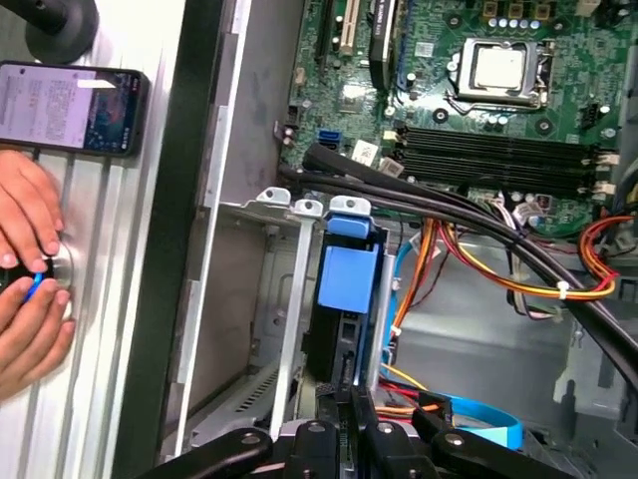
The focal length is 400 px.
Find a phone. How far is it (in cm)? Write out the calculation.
Position in the image: (87, 110)
Endpoints: (69, 151), (75, 66)
Size in pixels = √((75 - 69)² + (151 - 66)²) = 85 px
Actual size ≈ 8.0 cm
Distance from the camera = focal length · actual size / size in pixels = 400 · 8.0 / 85 = 37.6 cm
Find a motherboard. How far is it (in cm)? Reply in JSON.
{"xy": [449, 94], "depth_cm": 30.2}
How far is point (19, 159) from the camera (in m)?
0.368
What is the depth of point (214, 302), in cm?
23.9
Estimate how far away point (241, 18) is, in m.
0.171
